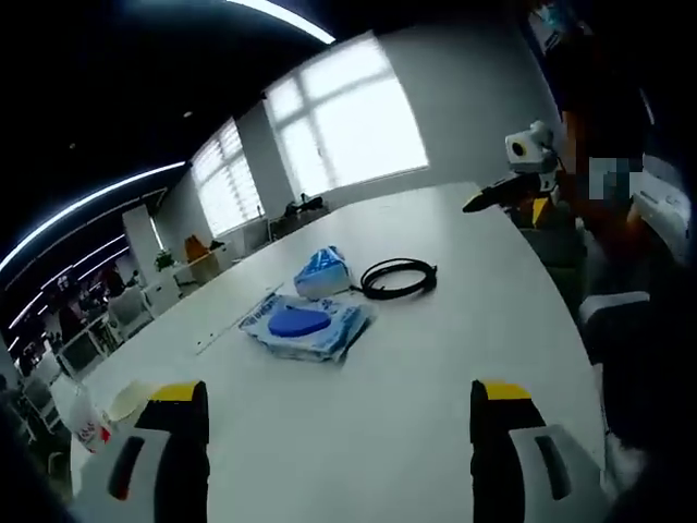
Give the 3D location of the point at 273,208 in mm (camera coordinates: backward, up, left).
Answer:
(-3138, 973, 1027)

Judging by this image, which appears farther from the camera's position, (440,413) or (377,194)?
(377,194)

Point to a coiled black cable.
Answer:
(399, 278)

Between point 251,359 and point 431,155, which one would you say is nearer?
point 251,359

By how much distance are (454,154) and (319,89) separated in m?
1.756

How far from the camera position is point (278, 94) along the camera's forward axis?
2.331m

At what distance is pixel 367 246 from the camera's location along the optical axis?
2.116 ft

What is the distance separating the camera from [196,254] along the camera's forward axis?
9.273ft

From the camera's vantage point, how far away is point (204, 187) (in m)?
3.661

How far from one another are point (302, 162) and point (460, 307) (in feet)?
9.645

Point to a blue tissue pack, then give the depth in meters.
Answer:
[322, 271], 0.426 meters

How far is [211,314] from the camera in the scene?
0.544 metres

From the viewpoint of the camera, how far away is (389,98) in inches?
73.91

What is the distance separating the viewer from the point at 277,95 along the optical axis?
2343mm

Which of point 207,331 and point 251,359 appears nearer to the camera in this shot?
point 251,359

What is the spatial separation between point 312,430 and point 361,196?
8.449ft

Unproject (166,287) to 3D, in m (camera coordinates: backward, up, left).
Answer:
(-2.316, -0.140, 2.293)

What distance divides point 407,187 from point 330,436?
2442 millimetres

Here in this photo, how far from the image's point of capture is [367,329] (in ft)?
0.995

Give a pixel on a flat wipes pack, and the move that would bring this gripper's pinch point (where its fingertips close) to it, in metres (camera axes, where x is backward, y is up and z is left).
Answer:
(306,325), offset (-0.200, -0.020, 0.053)
